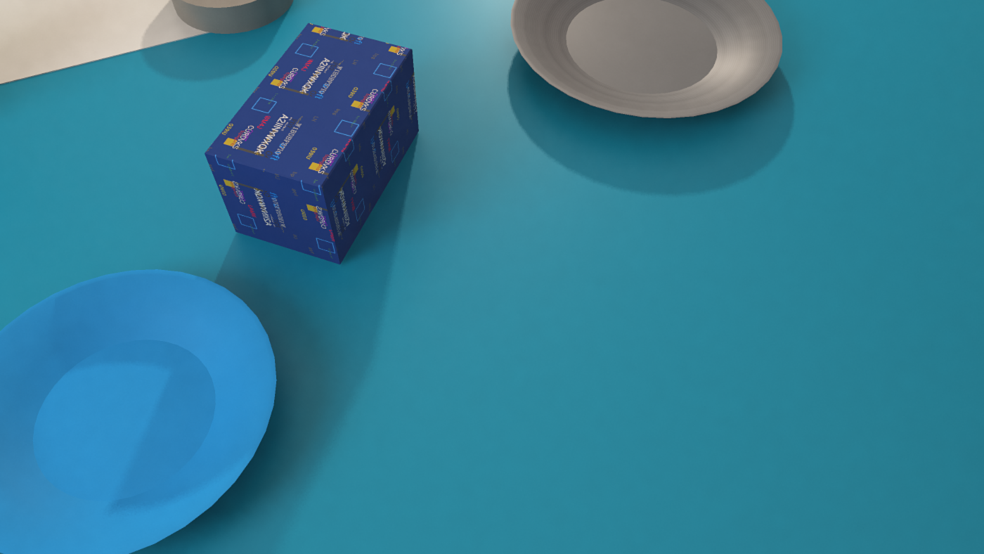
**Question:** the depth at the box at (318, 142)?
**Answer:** Approximately 451 millimetres

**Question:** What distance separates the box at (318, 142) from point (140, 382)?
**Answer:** Approximately 168 millimetres

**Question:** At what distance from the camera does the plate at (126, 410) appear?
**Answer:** Approximately 427 millimetres

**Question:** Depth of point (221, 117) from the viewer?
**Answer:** Approximately 566 millimetres

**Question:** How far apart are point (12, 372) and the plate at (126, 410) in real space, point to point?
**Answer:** Approximately 67 millimetres

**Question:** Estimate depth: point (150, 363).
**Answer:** Approximately 444 millimetres

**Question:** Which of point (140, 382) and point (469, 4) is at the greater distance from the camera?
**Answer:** Point (469, 4)

